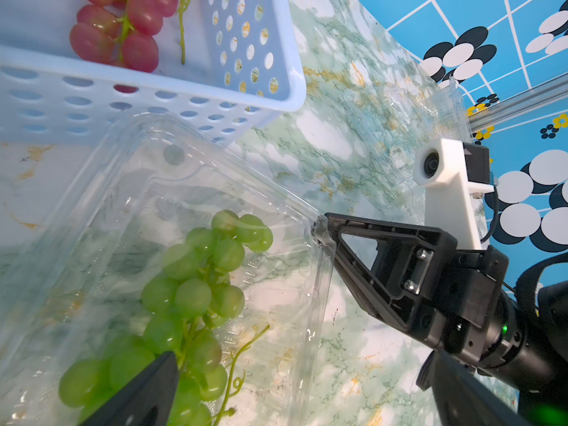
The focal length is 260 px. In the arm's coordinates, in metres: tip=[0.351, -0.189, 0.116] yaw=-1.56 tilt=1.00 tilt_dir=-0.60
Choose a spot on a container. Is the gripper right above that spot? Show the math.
Container: at (153, 184)
Where the gripper would land: (215, 343)
Gap right in the image: about -0.038 m
Gap up in the image: about 0.090 m
Image right, in the arm's axes = (cos(yaw), sin(yaw)) = (cos(-1.56), sin(-1.56)) = (0.011, -1.000)
Image up, in the arm's axes = (-sin(yaw), cos(yaw)) = (1.000, 0.011)
Move = gap right * image right + gap up * image up = -0.038 * (0.011, -1.000) + 0.090 * (1.000, 0.011) = (0.090, 0.039) m
New position = tip + move = (0.351, -0.189) + (0.090, 0.039) = (0.441, -0.150) m
Length of the move = sqrt(0.090^2 + 0.039^2) = 0.098 m
Lined up (within 0.02 m)? 0.098 >= 0.02, so no
